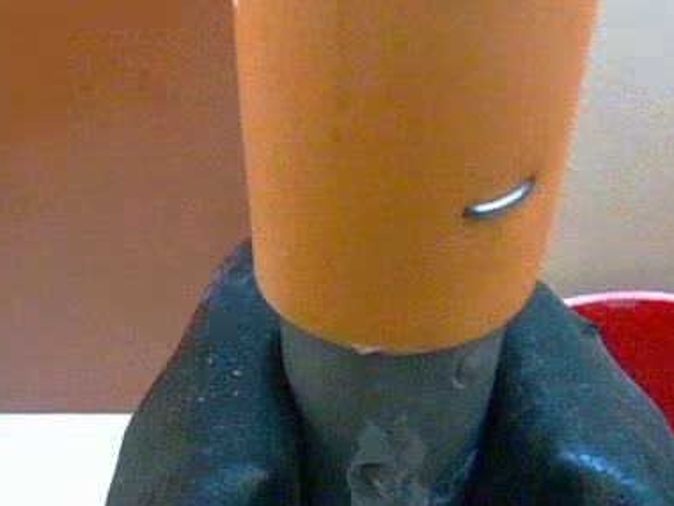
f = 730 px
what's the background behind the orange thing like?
a plain brown area on the left and a pale beige-grey one on the right

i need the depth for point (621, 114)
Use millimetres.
Roughly 630 millimeters

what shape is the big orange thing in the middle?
it's a cylinder, like a tube, with a rounded lower edge.

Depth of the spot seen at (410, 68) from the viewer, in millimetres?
Roughly 52 millimeters

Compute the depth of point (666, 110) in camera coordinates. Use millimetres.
Roughly 624 millimeters

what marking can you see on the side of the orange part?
a short, shiny, slanted silver mark

